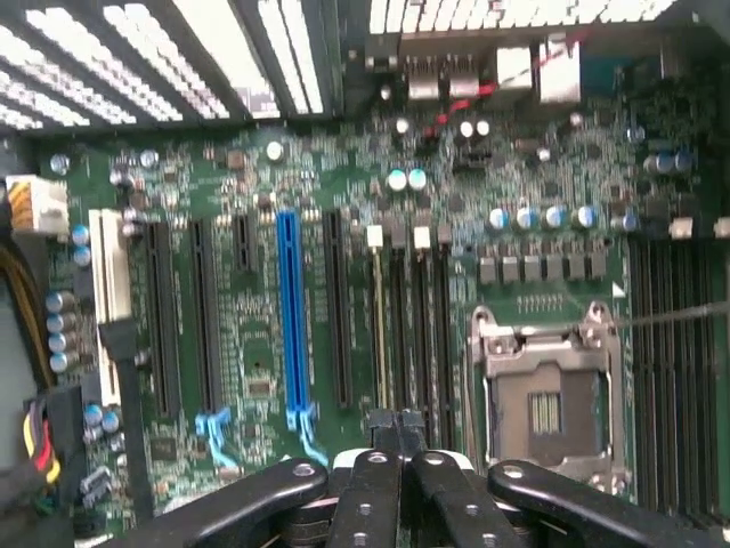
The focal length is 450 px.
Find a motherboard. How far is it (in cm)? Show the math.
Pixel: (310, 274)
Opposite edges: (51, 331), (631, 292)
Apparent size = √((631 - 51)² + (331 - 292)²) = 581 px
Actual size ≈ 27.3 cm
Depth = focal length × actual size / apparent size = 450 × 27.3 / 581 = 21.1 cm
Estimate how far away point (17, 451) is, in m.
0.195
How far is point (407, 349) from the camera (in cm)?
21.2
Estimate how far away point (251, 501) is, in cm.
8.7
